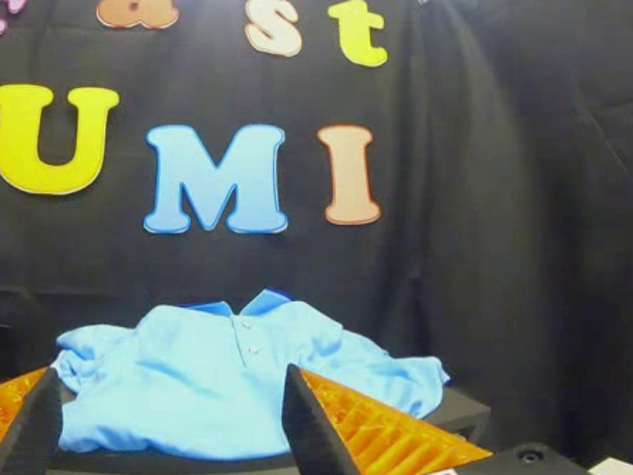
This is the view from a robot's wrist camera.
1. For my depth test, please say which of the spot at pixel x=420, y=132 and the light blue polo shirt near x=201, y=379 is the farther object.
spot at pixel x=420, y=132
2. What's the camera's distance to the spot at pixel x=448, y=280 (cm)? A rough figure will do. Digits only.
117
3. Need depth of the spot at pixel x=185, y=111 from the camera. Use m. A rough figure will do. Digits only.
1.11
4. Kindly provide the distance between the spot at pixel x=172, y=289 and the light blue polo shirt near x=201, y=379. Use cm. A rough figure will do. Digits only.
77
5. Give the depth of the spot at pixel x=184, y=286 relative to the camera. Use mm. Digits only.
1099
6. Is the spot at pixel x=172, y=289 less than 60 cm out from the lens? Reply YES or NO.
NO
